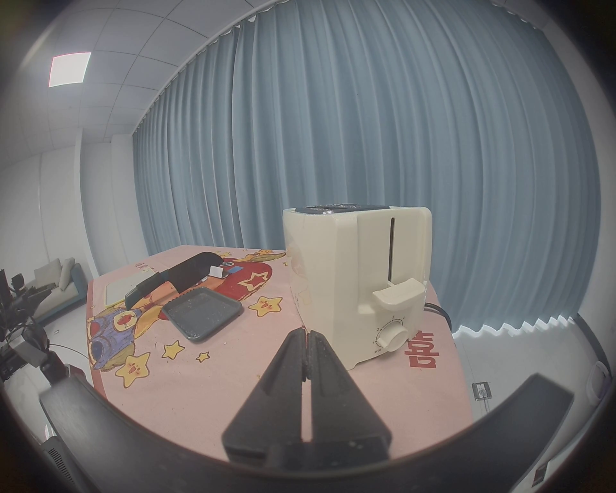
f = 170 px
Does the camera see pixel (244, 204) at a greater distance than the cream toaster at (333, 270)? Return a boolean. True
Depth to pixel (403, 114), please. I need it in cm. Digits only. 68.3
I'd like the distance from the camera to pixel (162, 258). I need it in cm. Digits only. 62.2
From the viewpoint of this shot, is pixel (259, 303) under 10 centimetres away? Return a boolean. False
Measure how far the cream toaster at (333, 270) and pixel (161, 183) are from each other. I need it in cm. Digits only. 265.4
